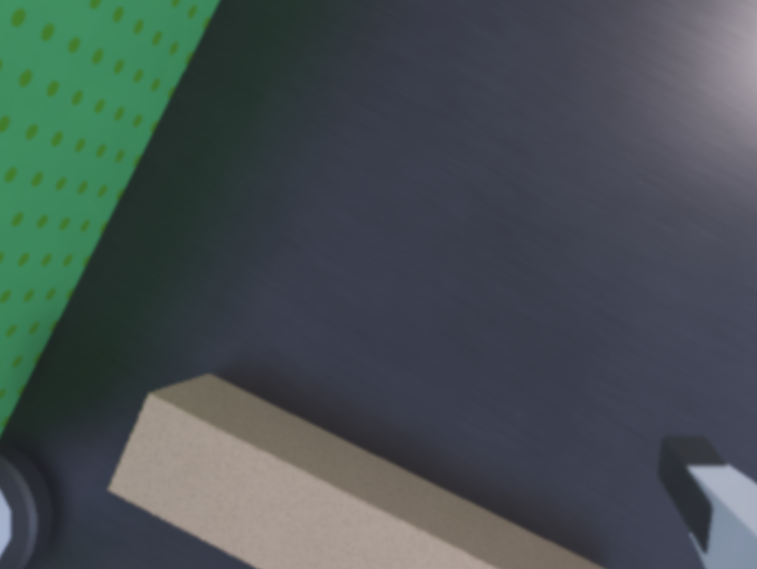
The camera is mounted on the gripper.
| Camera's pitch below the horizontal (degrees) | 80 |
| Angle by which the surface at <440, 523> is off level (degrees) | 90 |
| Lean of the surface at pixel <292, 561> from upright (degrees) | 90 |
